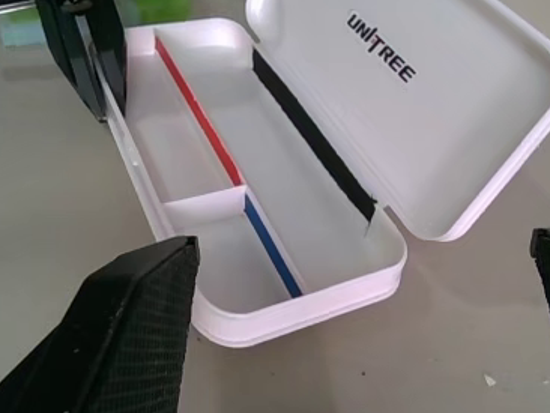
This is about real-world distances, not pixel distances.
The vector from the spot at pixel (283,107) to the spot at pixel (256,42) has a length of 2.0 inches.
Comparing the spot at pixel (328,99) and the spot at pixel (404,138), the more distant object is the spot at pixel (328,99).
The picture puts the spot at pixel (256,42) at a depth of 12.6 inches.
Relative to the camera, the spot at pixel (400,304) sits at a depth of 9.2 inches.
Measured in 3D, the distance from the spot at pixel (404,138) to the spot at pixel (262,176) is 2.7 inches.
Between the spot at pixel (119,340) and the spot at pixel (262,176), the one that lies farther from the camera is the spot at pixel (262,176).
